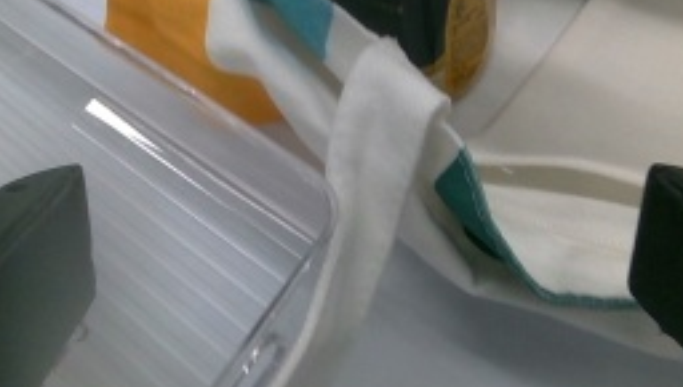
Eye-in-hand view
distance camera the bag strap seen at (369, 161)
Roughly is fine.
14 centimetres.
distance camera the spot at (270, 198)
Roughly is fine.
21 centimetres.
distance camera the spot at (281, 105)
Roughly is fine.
16 centimetres.
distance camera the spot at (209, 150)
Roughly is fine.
22 centimetres.
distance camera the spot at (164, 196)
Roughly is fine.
22 centimetres.
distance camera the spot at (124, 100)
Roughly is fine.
23 centimetres.
